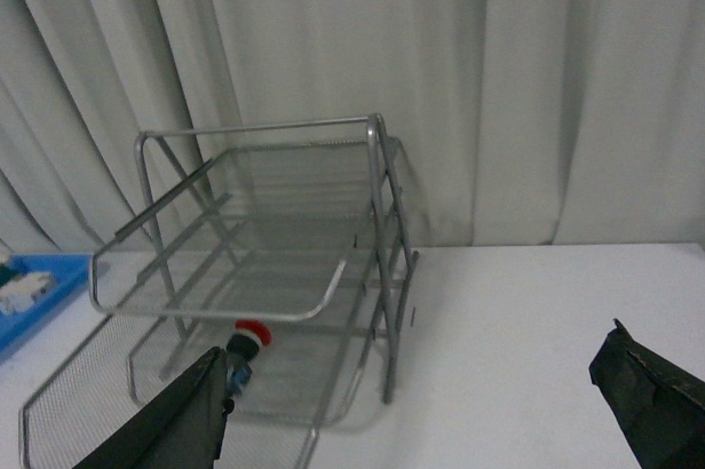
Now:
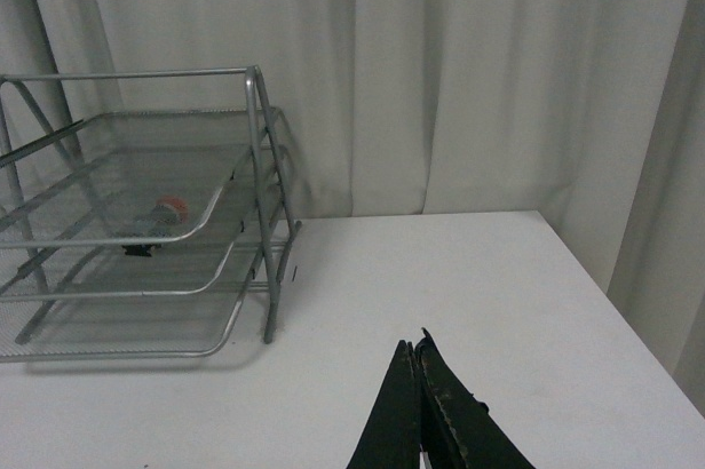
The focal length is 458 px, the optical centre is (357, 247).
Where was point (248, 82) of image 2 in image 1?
[370, 132]
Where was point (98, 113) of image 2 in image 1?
[224, 150]
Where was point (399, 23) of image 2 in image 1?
[537, 44]
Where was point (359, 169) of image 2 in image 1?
[484, 201]
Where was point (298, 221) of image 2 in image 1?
[415, 251]
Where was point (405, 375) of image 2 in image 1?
on the gripper
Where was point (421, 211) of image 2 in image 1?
[551, 241]
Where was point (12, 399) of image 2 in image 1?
hidden
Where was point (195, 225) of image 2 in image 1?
[319, 302]
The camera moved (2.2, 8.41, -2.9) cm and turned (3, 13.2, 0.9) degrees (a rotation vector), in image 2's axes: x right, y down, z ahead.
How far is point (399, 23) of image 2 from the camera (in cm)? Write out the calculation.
Same point in image 1: (537, 44)
Lens distortion: small
With the camera's turn undone = (537, 44) rotated by (-3, -13.2, -0.9) degrees = (418, 81)
Shift in y = 81 - 23 = 58 px
Pixels from centre = 81 - 247 = -166 px
Depth = (focal length * move down - pixels from centre * move ahead) / shift = (458 * 8.41 - (-166) * (-2.9)) / 58 = (3851.78 - 481.4) / 58 = 3370.38 / 58 = 58.1 cm
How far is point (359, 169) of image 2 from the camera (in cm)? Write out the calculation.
Same point in image 1: (484, 201)
Lens distortion: small
With the camera's turn undone = (484, 201) rotated by (-3, -13.2, -0.9) degrees = (375, 225)
Shift in y = 225 - 169 = 56 px
Pixels from centre = 225 - 247 = -22 px
Depth = (focal length * move down - pixels from centre * move ahead) / shift = (458 * 8.41 - (-22) * (-2.9)) / 56 = (3851.78 - 63.8) / 56 = 3787.98 / 56 = 67.6 cm
